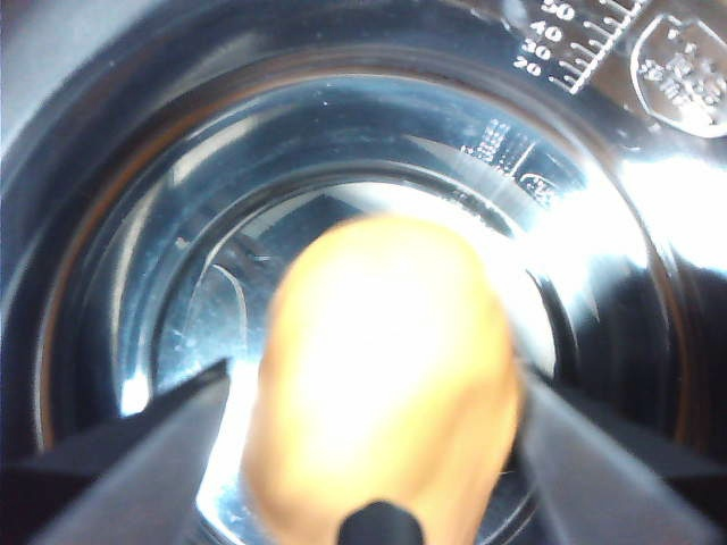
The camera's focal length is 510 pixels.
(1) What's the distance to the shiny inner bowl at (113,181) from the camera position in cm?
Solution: 14.1 centimeters
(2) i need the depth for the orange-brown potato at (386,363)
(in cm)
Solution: 9.6 centimeters
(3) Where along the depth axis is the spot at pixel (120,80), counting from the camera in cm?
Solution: 12.2 centimeters
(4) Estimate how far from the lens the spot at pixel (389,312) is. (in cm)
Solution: 9.9 centimeters
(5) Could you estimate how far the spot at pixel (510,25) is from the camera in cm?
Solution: 11.8 centimeters
